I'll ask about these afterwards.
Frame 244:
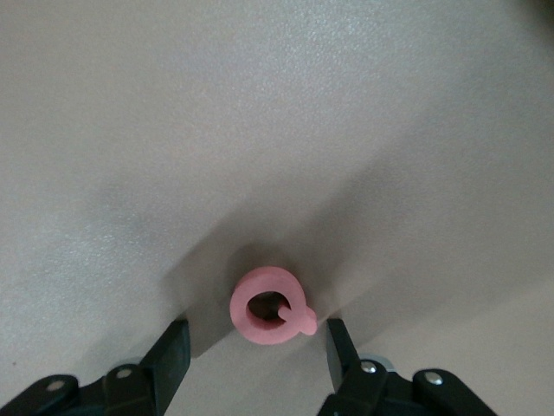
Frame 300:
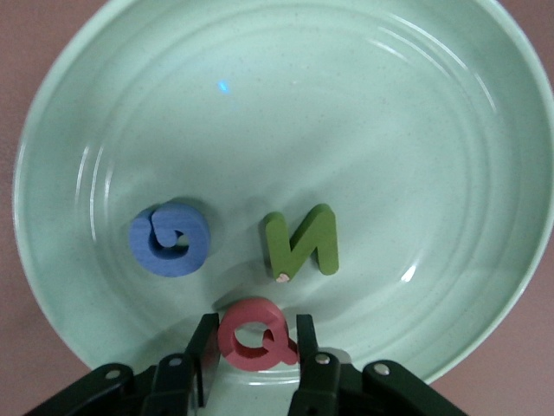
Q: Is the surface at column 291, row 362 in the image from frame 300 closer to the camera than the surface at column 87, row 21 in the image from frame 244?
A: no
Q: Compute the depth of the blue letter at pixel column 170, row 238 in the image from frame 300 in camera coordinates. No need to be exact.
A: 0.13 m
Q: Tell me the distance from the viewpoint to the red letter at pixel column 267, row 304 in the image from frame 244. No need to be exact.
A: 0.15 m
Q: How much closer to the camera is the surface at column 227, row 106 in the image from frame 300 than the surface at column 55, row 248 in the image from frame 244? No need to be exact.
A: 0.02 m
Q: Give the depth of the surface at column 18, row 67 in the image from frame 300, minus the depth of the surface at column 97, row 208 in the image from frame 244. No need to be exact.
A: -0.03 m
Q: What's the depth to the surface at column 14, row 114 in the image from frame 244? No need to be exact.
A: 0.13 m
